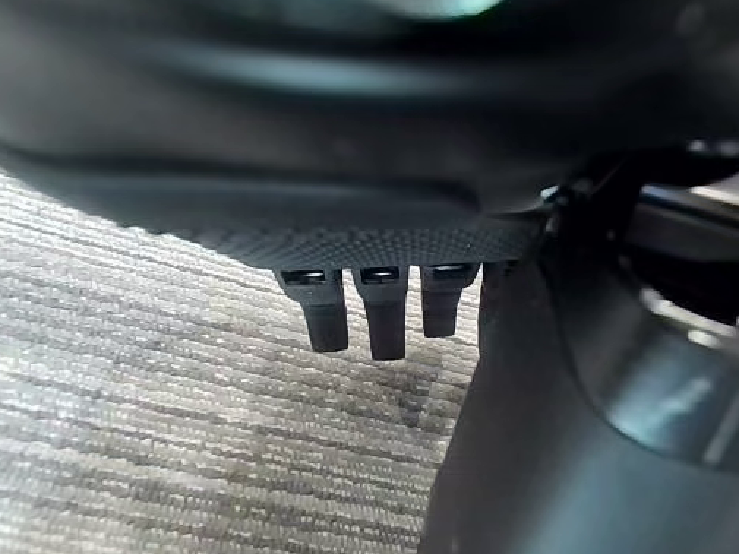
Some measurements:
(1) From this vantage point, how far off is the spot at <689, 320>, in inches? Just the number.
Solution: 1.7
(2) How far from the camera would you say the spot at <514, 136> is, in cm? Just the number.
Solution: 5.0
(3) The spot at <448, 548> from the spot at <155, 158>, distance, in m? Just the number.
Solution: 0.076
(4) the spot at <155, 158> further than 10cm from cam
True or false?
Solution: false
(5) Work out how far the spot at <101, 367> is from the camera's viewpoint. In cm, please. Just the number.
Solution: 18.1
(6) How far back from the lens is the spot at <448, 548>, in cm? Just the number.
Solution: 7.7
